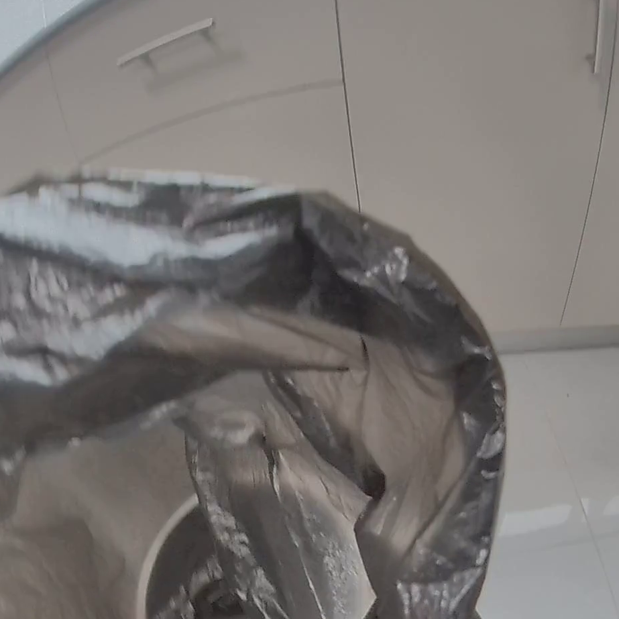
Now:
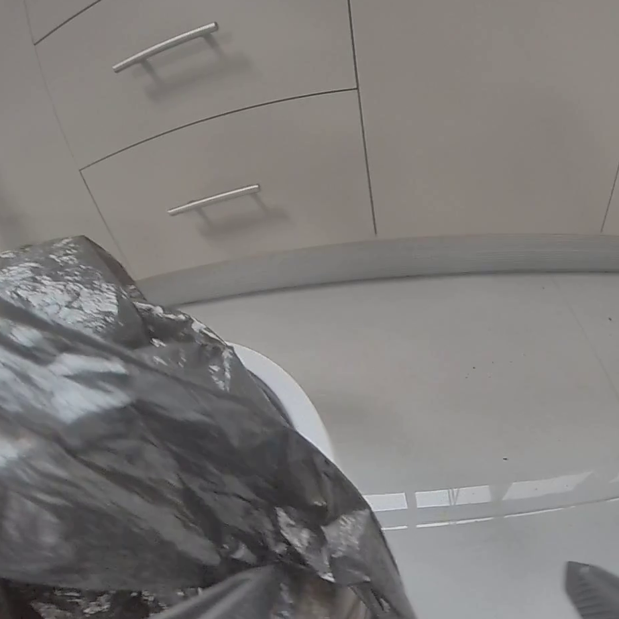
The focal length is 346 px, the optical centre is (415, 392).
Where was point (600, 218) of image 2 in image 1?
[558, 314]
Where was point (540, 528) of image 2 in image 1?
[498, 567]
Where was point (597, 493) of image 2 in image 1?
[543, 541]
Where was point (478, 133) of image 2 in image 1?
[456, 262]
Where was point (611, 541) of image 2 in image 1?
[551, 576]
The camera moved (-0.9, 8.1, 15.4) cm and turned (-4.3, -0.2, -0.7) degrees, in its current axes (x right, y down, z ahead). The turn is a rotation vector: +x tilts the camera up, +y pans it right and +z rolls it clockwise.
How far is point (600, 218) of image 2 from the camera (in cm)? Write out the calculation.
Same point in image 1: (558, 314)
Lens distortion: too large to triangulate
Depth ≈ 48.5 cm
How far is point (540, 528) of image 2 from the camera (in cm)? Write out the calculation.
Same point in image 1: (498, 567)
Lens distortion: too large to triangulate
Depth ≈ 34.5 cm
